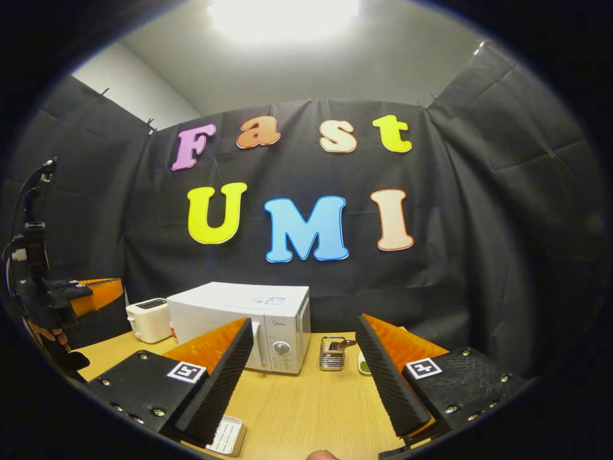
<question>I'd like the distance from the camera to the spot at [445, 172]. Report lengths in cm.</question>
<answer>77.2 cm</answer>
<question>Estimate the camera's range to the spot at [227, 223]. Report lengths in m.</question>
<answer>0.852 m</answer>
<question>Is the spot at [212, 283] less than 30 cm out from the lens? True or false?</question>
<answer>False</answer>
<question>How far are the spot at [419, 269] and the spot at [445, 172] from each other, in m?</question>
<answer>0.531 m</answer>
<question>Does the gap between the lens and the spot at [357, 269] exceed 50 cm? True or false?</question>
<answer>True</answer>
